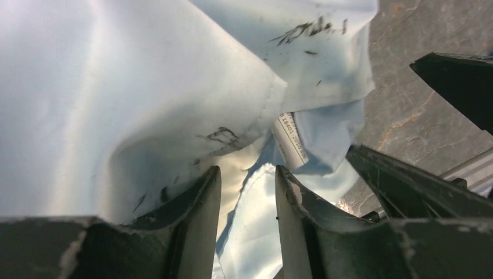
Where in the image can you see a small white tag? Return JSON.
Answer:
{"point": [289, 139]}
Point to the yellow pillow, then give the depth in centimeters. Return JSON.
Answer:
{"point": null, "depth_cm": null}
